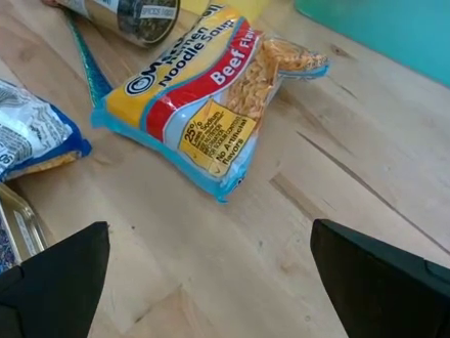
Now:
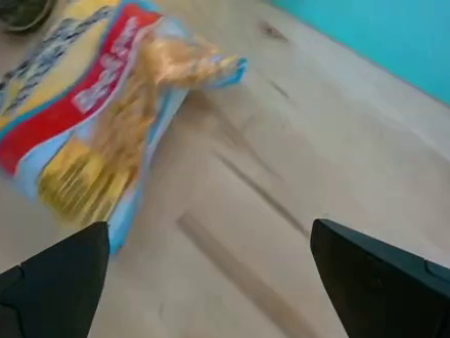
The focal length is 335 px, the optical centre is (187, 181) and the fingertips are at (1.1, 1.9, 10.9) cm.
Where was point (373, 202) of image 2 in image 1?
[429, 173]
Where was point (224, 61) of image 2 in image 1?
[318, 56]
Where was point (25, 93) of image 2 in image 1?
[174, 72]
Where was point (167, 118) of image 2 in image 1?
[273, 94]
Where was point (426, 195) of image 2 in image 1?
out of view
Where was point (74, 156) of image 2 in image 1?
[213, 111]
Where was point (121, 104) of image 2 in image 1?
[246, 79]
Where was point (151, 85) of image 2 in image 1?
[273, 63]
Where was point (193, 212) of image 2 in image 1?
[284, 172]
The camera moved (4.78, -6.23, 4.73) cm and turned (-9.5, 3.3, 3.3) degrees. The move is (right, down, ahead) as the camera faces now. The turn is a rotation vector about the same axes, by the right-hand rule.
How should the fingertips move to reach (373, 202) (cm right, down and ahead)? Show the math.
Match in image 1: (429, 173)
Lens distortion: small
Corrected for the turn = (429, 173) rotated by (9.5, -3.3, -3.3) degrees = (403, 105)
Disparity in y = 105 - 202 = -97 px
Pixels from centre = 105 - 181 = -76 px
Depth = (focal length * move down - pixels from centre * move ahead) / disparity = (335 * (-6.23) - (-76) * 4.73) / (-97) = (-2087.05 - (-359.48)) / (-97) = -1727.57 / (-97) = 17.8 cm
Right of the camera = (x - centre x) * depth / focal length = (373 - 187) * 17.8 / 335 = 9.9 cm
Down from the camera = (y - centre y) * depth / focal length = (202 - 181) * 17.8 / 335 = 1.1 cm
Offset = (right, down, depth) - fingertips = (9.9, 1.1, 17.8) - (1.1, 1.9, 10.9) = (8.8, -0.8, 6.9) cm
Between the fingers? no
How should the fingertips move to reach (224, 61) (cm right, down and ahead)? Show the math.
Match in image 1: (318, 56)
Lens distortion: small
Corrected for the turn = (318, 56) rotated by (9.5, -3.3, -3.3) degrees = (296, -16)
Disparity in y = -16 - 61 = -77 px
Pixels from centre = -16 - 181 = -197 px
Depth = (focal length * move down - pixels from centre * move ahead) / disparity = (335 * (-6.23) - (-197) * 4.73) / (-77) = (-2087.05 - (-931.81)) / (-77) = -1155.24 / (-77) = 15.0 cm
Right of the camera = (x - centre x) * depth / focal length = (224 - 187) * 15.0 / 335 = 1.7 cm
Down from the camera = (y - centre y) * depth / focal length = (61 - 181) * 15.0 / 335 = -5.4 cm
Offset = (right, down, depth) - fingertips = (1.7, -5.4, 15.0) - (1.1, 1.9, 10.9) = (0.6, -7.3, 4.1) cm
Between the fingers? no
